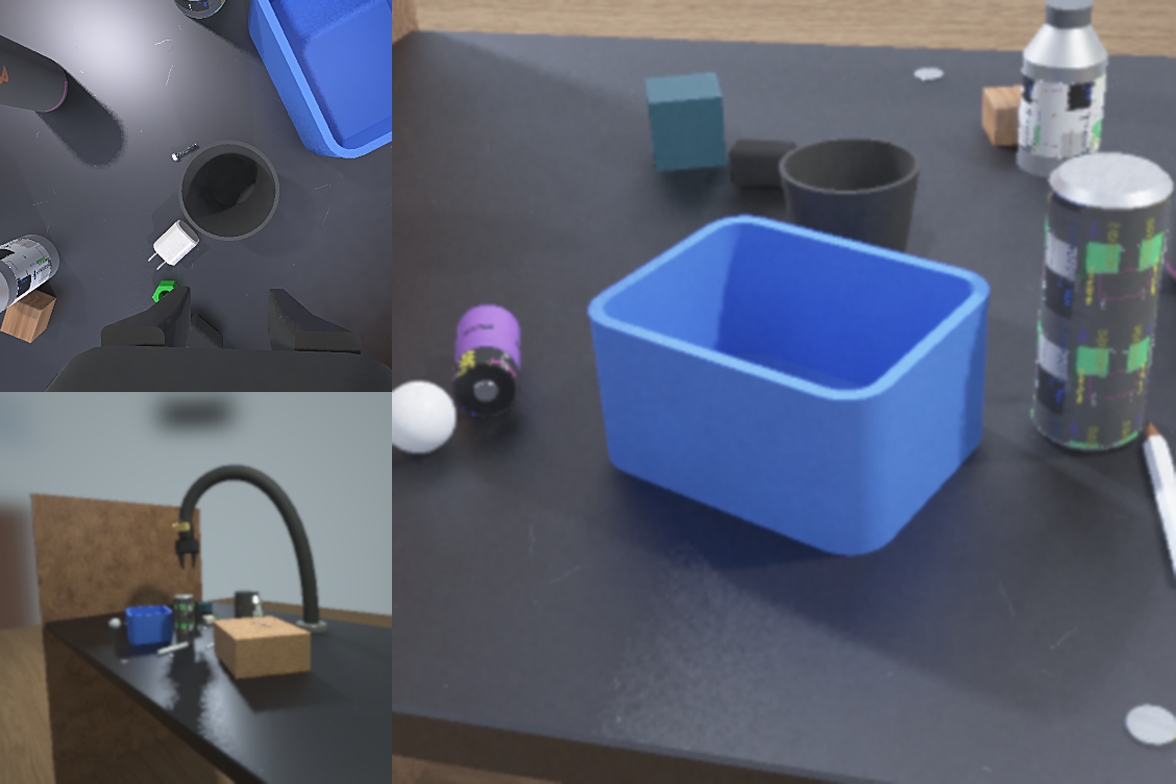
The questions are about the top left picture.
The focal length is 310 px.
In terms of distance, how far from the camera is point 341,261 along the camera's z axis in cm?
31.7

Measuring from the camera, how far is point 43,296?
361 millimetres

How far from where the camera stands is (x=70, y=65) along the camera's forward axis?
12.77 inches

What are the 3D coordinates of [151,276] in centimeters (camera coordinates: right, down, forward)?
(-4.8, 9.0, 34.8)

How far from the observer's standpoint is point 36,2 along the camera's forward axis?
1.048 ft

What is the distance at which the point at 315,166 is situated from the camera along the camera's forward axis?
0.306 metres

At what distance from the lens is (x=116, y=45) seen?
0.315 metres

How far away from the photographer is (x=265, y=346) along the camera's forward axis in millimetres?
343

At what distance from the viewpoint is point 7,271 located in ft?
0.943

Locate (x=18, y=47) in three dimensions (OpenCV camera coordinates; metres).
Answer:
(-0.140, -0.117, 0.262)

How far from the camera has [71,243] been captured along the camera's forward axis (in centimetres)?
35.4

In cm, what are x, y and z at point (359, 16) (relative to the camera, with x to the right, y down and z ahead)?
(15.0, -16.4, 27.8)
